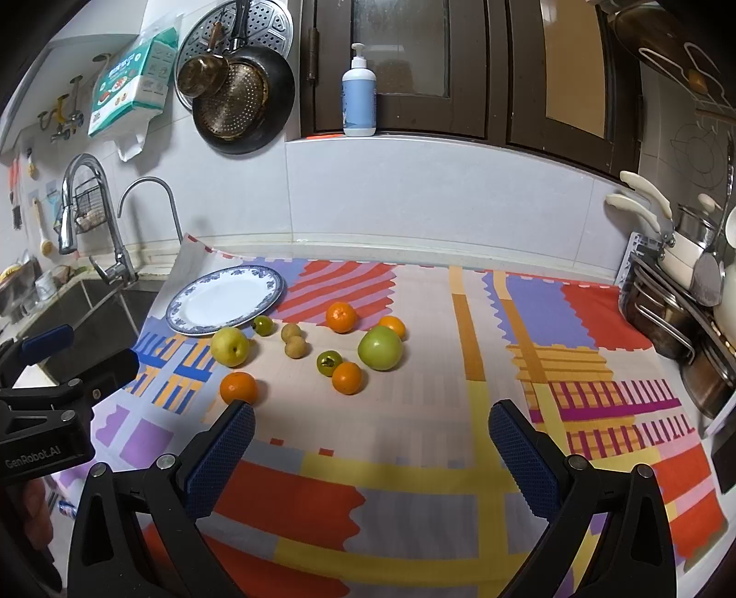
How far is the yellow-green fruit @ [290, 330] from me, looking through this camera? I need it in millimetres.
351 mm

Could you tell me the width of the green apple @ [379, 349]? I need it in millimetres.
47 mm

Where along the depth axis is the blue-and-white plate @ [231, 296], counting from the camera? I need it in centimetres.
45.8 cm

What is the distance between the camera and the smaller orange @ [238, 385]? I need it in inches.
10.3 in

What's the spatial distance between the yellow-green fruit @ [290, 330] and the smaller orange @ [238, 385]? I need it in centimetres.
10.8 cm

